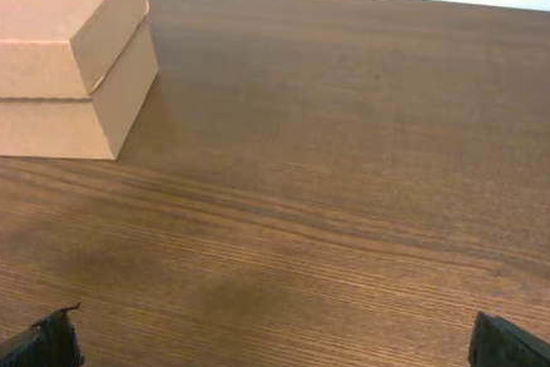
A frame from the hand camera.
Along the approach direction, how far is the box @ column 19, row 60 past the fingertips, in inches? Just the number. 7.7
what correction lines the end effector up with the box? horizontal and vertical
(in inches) left: 6.6, then up: 1.5
